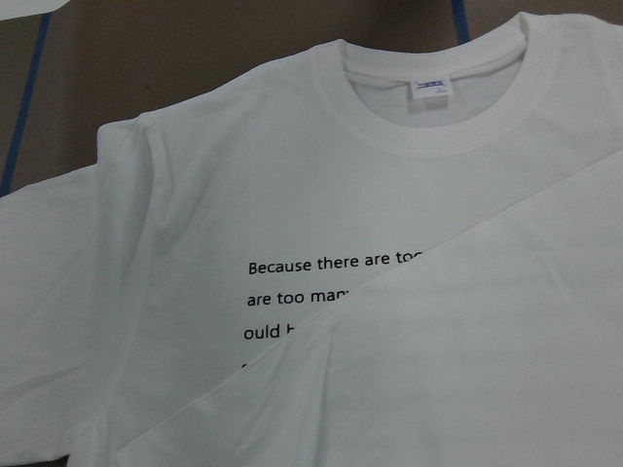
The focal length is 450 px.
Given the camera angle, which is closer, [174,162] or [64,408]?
[64,408]

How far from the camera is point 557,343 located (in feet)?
0.912

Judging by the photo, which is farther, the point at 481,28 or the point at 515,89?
the point at 481,28

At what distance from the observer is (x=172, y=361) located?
0.308 metres

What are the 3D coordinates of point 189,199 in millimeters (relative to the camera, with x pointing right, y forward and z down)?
(-97, 355, -25)

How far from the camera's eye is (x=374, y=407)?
280 mm

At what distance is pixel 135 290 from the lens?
333mm

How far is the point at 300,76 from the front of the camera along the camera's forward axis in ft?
1.258

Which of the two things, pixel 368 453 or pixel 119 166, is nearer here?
pixel 368 453

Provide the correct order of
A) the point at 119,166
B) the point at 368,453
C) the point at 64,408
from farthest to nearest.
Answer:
the point at 119,166 → the point at 64,408 → the point at 368,453

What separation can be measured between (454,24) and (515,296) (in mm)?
237

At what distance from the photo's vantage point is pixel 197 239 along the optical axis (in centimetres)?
34.2

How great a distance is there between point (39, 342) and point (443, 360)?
0.939ft

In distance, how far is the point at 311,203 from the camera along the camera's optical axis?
33.9 centimetres

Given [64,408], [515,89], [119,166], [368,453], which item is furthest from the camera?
[119,166]

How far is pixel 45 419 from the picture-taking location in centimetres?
30.7

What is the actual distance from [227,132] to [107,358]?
0.195m

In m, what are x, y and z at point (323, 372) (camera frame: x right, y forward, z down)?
(0.007, 0.292, 0.091)

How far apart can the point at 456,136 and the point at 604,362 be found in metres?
0.181

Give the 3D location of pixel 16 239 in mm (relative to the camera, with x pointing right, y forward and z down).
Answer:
(-241, 366, 6)

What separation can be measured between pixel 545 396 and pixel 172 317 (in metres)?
0.247

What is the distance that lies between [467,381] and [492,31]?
0.926 ft

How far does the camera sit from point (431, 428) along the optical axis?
0.271m
